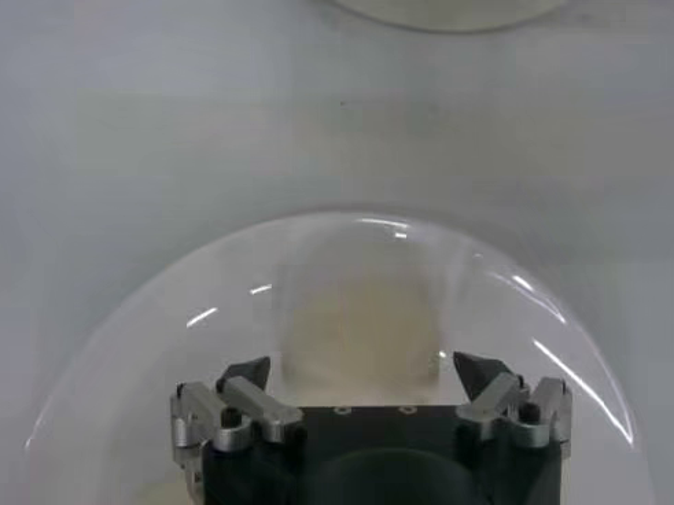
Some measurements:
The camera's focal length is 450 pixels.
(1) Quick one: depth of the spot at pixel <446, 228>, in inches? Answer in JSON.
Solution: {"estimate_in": 9.8}
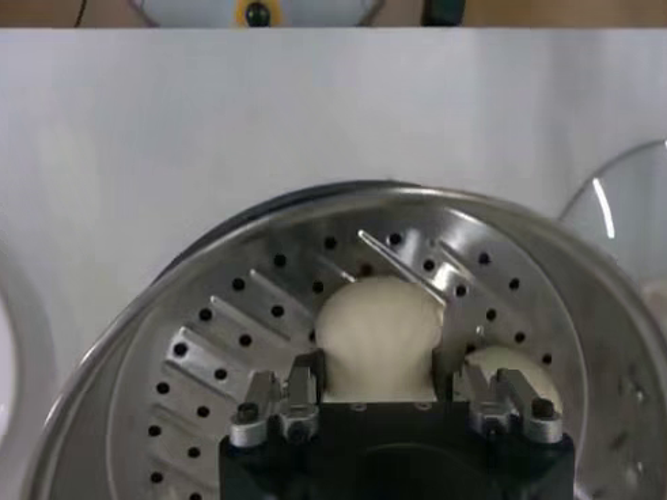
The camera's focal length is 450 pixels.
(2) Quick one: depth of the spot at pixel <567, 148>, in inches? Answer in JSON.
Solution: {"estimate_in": 15.9}
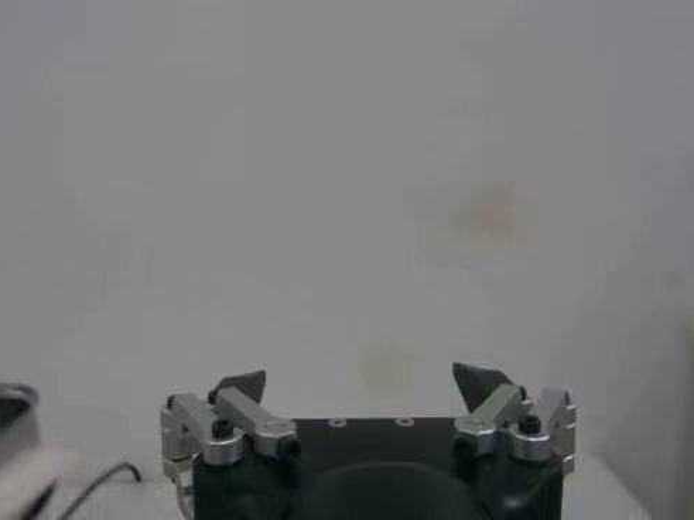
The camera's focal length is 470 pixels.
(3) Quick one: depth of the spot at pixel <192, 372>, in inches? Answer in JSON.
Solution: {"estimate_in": 23.9}
